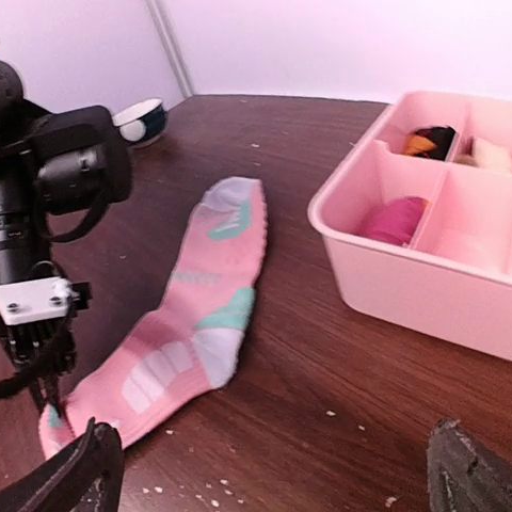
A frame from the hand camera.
**Question:** In a straight line, how far is the sock at (178, 354) from the fingertips, in mm? Roughly is fine. Reply in plain English.
**Answer:** About 173 mm from the sock at (178, 354).

**Question:** Is the target, the pink tray at (498, 276), left or right of where the fingers are? Reply in plain English.
**Answer:** Hmm, right.

**Question:** How far is the pink tray at (498, 276) displaced vertically from the end effector's aim, in the end effector frame, in mm? Roughly is fine. Reply in plain English.
**Answer:** That's 17 mm up, gripper frame.

**Question:** In the direction the gripper is pointing, how far off is the pink tray at (498, 276), in mm? Roughly is fine. Reply in plain English.
**Answer:** Around 71 mm to go.

